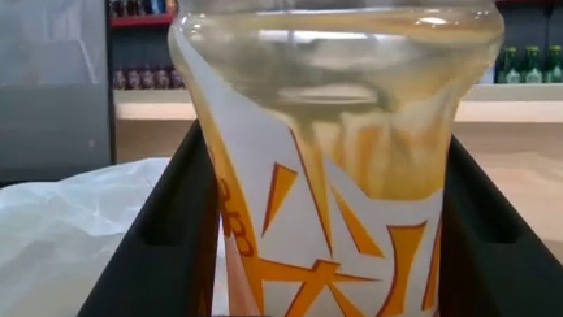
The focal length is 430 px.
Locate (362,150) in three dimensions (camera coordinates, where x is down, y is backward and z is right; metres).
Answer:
(-0.002, -0.080, 0.015)

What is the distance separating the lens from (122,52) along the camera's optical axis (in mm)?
2079

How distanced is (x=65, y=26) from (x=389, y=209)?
48.9cm

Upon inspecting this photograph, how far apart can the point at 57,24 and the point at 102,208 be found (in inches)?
11.20

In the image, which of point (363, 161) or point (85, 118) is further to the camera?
point (85, 118)

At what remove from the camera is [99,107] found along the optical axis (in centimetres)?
46.7

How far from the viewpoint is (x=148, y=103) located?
480mm

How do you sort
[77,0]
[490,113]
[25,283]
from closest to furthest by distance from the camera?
[25,283]
[490,113]
[77,0]

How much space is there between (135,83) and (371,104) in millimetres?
2060

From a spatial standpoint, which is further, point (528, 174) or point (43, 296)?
point (528, 174)

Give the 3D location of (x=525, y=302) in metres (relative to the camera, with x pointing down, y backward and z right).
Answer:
(0.023, -0.068, 0.038)

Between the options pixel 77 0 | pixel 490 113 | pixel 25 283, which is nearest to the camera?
pixel 25 283

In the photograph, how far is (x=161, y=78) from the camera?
198.7 cm

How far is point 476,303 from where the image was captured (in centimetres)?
7.5

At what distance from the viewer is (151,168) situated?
325mm

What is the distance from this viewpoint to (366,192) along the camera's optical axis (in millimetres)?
82

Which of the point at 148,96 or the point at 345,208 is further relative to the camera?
the point at 148,96

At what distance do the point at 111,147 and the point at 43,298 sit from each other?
202 millimetres

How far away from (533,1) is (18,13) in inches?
70.24

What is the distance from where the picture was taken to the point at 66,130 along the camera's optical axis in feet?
1.54

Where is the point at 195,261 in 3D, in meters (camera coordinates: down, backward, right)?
(0.019, -0.079, -0.016)

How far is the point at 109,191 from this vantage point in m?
0.29

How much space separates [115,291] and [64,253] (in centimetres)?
26.4
